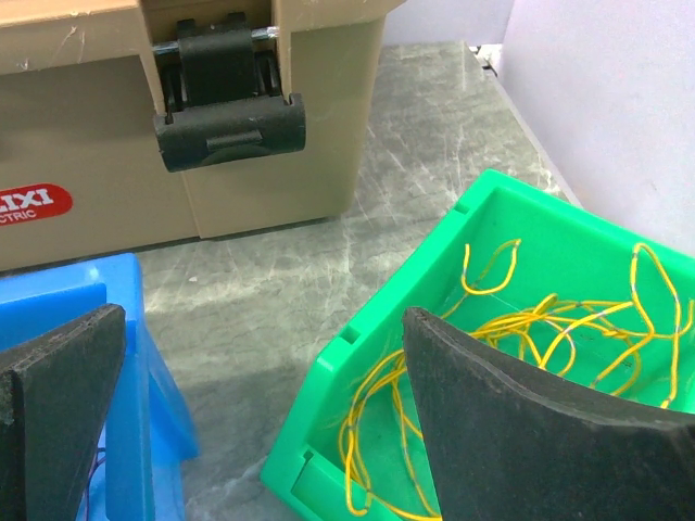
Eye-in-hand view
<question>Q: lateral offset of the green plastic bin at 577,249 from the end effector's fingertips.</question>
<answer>Best guess: 14.6 centimetres right.</answer>
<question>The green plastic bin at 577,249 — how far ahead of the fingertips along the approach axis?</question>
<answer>Something like 6.4 centimetres.</answer>
